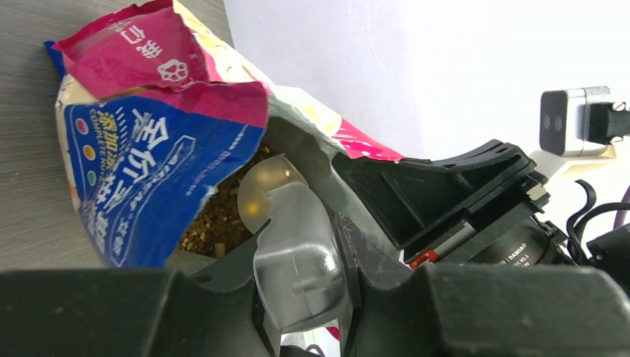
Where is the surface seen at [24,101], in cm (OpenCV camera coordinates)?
(-27.0, -7.2, 29.5)

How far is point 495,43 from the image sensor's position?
54.4 cm

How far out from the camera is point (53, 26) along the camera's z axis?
1.082ft

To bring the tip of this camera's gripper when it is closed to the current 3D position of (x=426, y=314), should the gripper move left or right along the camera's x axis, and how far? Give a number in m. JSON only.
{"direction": "right", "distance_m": 0.016}

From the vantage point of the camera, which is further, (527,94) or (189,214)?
(527,94)

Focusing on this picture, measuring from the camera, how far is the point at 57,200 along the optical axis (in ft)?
1.003

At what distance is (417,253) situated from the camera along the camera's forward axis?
0.216m

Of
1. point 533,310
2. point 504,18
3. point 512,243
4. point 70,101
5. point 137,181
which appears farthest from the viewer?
point 504,18

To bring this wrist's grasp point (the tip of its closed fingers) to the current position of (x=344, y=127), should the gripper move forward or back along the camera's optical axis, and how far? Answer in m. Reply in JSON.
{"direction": "forward", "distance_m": 0.053}

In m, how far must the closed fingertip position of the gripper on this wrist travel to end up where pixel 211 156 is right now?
0.051

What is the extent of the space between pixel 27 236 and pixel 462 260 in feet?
1.163

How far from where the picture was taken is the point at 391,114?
620mm

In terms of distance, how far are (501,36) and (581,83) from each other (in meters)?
0.145

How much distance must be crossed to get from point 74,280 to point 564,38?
682 millimetres

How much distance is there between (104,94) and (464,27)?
56.3 cm

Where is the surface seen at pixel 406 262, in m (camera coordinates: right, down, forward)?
(0.063, 0.057, 0.221)

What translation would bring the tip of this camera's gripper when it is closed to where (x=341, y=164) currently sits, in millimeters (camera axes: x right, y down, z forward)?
(23, -29, 88)

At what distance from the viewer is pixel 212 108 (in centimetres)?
15.7

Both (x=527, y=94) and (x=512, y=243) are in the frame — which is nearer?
(x=512, y=243)

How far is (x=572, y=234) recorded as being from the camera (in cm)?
20.6

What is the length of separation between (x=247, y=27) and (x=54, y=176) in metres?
0.511

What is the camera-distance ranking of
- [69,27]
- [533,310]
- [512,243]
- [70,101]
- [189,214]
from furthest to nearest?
[69,27]
[70,101]
[512,243]
[189,214]
[533,310]

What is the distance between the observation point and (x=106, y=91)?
0.240 meters

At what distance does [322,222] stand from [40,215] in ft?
1.028

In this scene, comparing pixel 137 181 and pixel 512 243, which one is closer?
pixel 137 181

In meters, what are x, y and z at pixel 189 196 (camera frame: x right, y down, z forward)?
(-0.051, 0.007, 0.131)

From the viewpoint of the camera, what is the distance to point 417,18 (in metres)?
0.579
